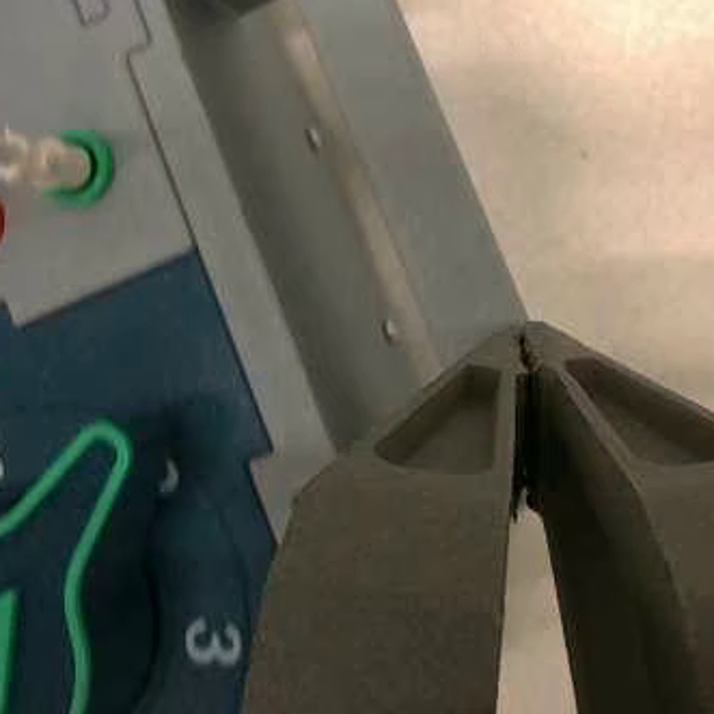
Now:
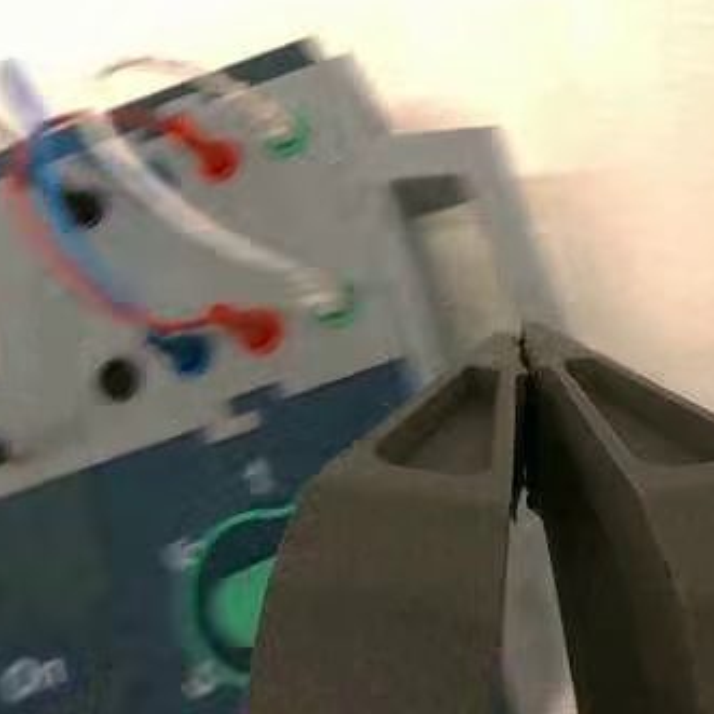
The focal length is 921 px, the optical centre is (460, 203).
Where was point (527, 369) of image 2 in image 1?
on the gripper
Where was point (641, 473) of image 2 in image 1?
on the gripper
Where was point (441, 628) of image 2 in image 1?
on the gripper
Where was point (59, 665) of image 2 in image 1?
out of view
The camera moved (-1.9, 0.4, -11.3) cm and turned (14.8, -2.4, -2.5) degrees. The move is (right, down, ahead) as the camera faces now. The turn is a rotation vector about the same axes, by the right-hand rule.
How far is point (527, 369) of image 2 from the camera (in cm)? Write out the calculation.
Same point in image 1: it moves with the camera, so can't triangulate
Depth by eye ≈ 12.2 cm
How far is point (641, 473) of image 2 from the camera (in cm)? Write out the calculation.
Same point in image 1: it moves with the camera, so can't triangulate
Depth by eye ≈ 8.6 cm
